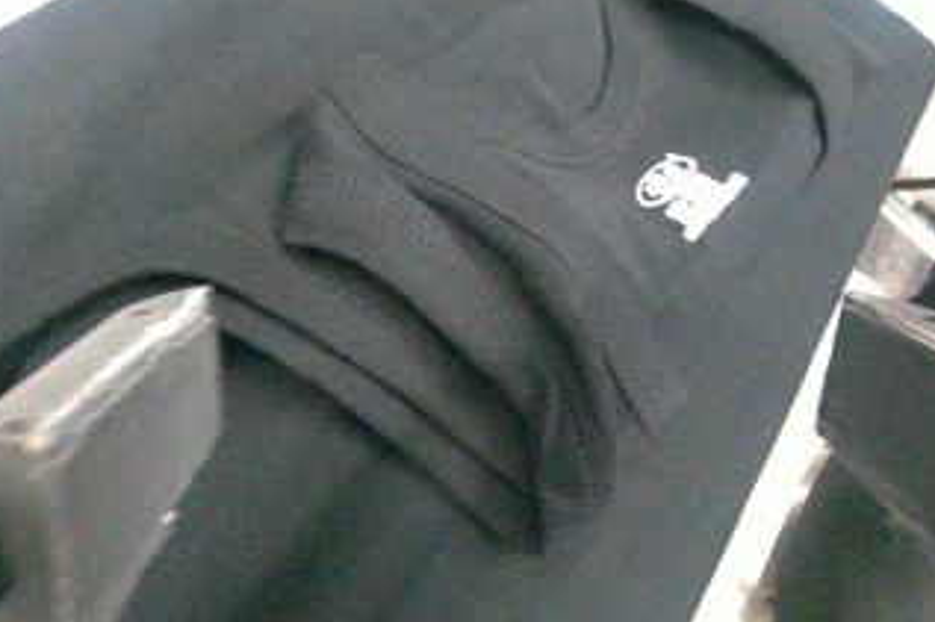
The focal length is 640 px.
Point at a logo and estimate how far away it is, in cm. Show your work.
Position in the image: (691, 190)
Opposite edges: (660, 163), (722, 213)
Size in pixels = √((722 − 660)² + (213 − 163)²) = 80 px
Real size ≈ 2.6 cm
Distance = focal length × real size / size in pixels = 640 × 2.6 / 80 = 20.8 cm
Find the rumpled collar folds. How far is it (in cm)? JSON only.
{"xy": [458, 346], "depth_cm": 14.6}
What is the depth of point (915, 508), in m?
0.074
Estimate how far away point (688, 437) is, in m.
0.172
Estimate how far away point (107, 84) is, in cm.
15.8
